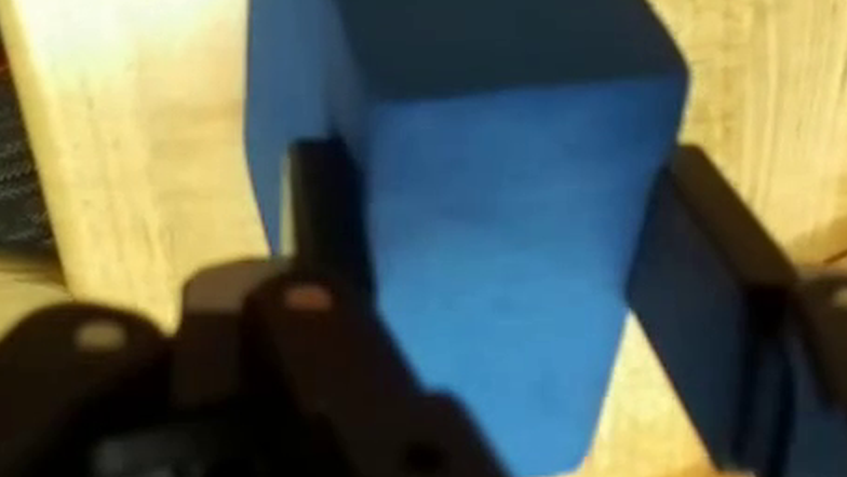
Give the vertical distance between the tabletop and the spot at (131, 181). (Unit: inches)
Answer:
around 0.0 inches
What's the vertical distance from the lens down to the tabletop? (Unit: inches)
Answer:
around 9.2 inches
